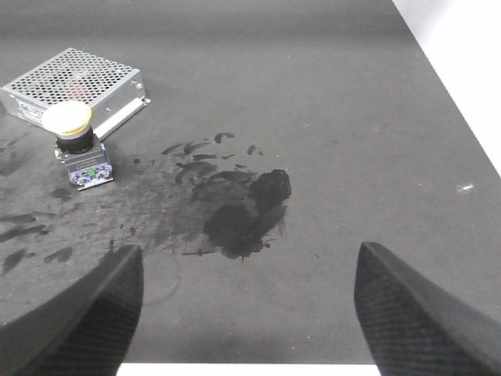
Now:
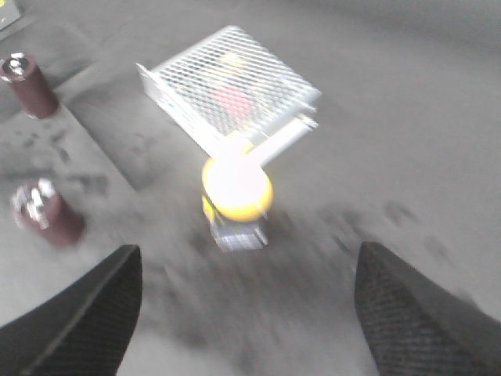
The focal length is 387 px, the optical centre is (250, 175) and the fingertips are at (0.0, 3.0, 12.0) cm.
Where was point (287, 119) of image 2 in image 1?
[125, 97]
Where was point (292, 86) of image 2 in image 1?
[122, 71]
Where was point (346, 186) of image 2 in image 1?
[182, 131]
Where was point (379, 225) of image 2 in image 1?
[211, 148]
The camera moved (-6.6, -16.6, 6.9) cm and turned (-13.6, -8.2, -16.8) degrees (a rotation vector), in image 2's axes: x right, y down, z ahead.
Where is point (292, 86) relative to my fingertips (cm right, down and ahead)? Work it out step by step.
Same point in image 1: (122, 71)
Lens distortion: small
With the camera's turn undone = (122, 71) rotated by (13.6, 8.2, 16.8) degrees = (222, -58)
Shift in y = -58 - 86 = -144 px
Pixels from centre = -58 - 175 = -233 px
Depth = (focal length · move down - pixels from centre · move ahead) / shift = (387 · (-16.6) - (-233) · 6.9) / (-144) = (-6424.2 - (-1607.7)) / (-144) = -4816.5 / (-144) = 33.4 cm
Right of the camera = (x - centre x) · depth / focal length = (292 - 250) · 33.4 / 387 = 3.6 cm
Down from the camera = (y - centre y) · depth / focal length = (86 - 175) · 33.4 / 387 = -7.7 cm
Offset = (right, down, depth) - fingertips = (3.6, -7.7, 33.4) - (0.0, 3.0, 12.0) = (3.6, -10.7, 21.4) cm
Is that point where the fingertips would close? no
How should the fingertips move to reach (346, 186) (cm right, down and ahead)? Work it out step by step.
Same point in image 1: (182, 131)
Lens distortion: small
With the camera's turn undone = (182, 131) rotated by (13.6, 8.2, 16.8) degrees = (265, 25)
Shift in y = 25 - 186 = -161 px
Pixels from centre = 25 - 175 = -150 px
Depth = (focal length · move down - pixels from centre · move ahead) / shift = (387 · (-16.6) - (-150) · 6.9) / (-161) = (-6424.2 - (-1035)) / (-161) = -5389.2 / (-161) = 33.5 cm
Right of the camera = (x - centre x) · depth / focal length = (346 - 250) · 33.5 / 387 = 8.3 cm
Down from the camera = (y - centre y) · depth / focal length = (186 - 175) · 33.5 / 387 = 1.0 cm
Offset = (right, down, depth) - fingertips = (8.3, 1.0, 33.5) - (0.0, 3.0, 12.0) = (8.3, -2.0, 21.5) cm
Is that point where the fingertips would close? no
